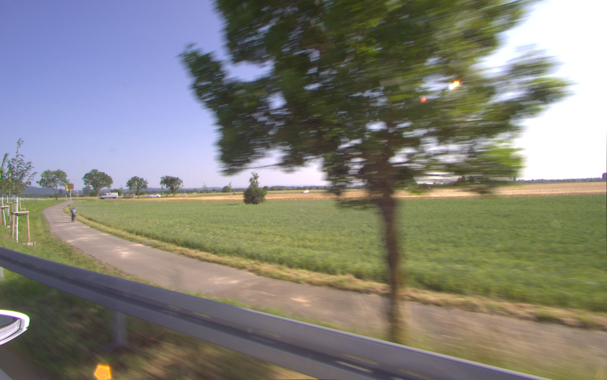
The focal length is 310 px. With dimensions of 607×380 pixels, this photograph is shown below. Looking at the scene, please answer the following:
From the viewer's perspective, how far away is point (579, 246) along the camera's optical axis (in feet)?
44.5

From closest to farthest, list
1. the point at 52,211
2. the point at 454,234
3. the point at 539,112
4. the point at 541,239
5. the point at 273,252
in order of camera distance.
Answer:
1. the point at 539,112
2. the point at 273,252
3. the point at 541,239
4. the point at 454,234
5. the point at 52,211

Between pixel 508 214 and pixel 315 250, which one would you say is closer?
pixel 315 250

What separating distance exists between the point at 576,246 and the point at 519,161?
14538 mm

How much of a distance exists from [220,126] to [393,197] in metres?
2.45

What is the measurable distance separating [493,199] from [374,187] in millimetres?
1585

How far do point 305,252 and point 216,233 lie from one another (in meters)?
9.38

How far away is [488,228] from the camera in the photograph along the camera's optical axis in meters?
20.9

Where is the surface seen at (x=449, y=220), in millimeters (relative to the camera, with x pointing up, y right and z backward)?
(-1859, 11169, -23896)

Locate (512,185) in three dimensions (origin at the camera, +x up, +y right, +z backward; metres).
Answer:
(0.14, 2.78, -4.14)

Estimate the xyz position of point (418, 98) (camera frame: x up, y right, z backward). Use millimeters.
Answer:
(855, 1056, -2854)

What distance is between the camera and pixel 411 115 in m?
2.73

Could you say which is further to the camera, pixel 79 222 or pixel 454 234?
pixel 79 222

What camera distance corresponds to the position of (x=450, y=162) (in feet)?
14.5

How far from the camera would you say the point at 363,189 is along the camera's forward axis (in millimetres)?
5083

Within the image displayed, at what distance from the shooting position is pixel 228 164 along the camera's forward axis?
4068 millimetres

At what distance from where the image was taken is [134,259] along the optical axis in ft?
50.0

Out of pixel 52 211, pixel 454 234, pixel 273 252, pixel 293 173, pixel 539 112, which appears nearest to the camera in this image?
pixel 539 112

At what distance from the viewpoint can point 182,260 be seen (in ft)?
48.8

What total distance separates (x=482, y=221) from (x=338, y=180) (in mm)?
22731

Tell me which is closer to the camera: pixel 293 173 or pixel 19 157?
pixel 293 173

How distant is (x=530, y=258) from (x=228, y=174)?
13138 mm

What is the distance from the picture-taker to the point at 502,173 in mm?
3924
